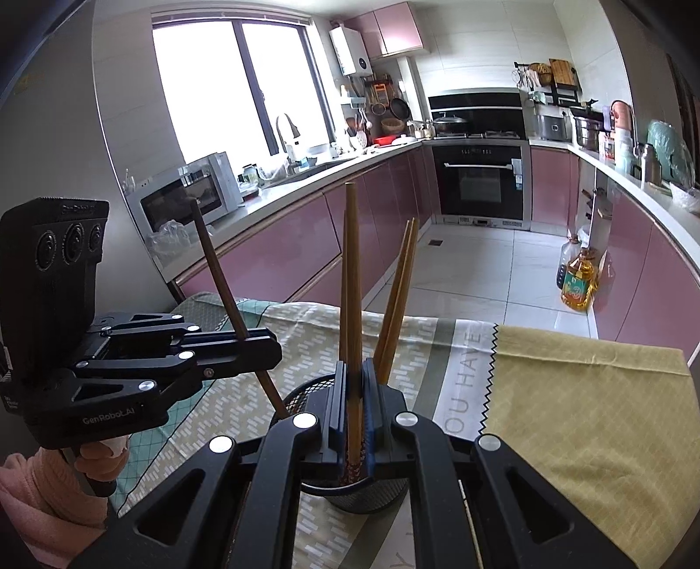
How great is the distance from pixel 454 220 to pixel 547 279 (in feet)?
3.53

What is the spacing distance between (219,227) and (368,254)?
0.88 m

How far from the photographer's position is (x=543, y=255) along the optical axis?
1.55 meters

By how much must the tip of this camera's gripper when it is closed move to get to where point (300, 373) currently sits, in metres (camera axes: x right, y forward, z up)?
(-0.065, 0.193, -0.050)

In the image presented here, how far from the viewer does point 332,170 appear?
1.21 m

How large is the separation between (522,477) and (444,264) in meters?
1.84

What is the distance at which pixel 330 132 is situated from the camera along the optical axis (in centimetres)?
201.1

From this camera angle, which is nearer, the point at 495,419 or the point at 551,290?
the point at 495,419

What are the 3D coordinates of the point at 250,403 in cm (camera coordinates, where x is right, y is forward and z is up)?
(-12.4, 29.8, -12.3)

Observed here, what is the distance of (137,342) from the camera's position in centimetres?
11.9

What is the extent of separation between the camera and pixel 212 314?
18.93 inches

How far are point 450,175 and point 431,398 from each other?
219.8cm

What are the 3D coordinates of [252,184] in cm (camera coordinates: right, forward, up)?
(-53.5, 127.7, 63.8)

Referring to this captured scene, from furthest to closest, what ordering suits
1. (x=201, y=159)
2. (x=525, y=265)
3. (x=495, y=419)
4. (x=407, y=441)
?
(x=525, y=265) → (x=201, y=159) → (x=495, y=419) → (x=407, y=441)

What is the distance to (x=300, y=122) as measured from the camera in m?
1.73

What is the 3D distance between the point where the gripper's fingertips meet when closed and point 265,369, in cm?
4.5

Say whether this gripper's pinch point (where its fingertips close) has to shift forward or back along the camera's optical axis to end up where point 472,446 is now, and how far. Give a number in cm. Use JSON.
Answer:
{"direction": "back", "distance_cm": 6.2}

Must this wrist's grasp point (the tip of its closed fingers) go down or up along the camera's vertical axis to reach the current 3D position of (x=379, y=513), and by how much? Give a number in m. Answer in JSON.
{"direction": "down", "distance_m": 0.136}

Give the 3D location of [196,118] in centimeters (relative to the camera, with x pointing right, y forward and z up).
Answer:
(-86.7, 104.8, 103.3)

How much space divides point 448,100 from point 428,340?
2.58 meters

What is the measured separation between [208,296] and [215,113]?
134.2 centimetres

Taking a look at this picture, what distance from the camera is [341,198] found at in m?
1.20

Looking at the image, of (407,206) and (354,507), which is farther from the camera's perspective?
(407,206)

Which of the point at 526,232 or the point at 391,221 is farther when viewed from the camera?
the point at 526,232

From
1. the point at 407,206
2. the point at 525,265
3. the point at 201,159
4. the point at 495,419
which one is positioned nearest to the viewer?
the point at 495,419

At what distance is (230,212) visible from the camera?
2.897 feet

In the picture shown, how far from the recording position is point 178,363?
0.10m
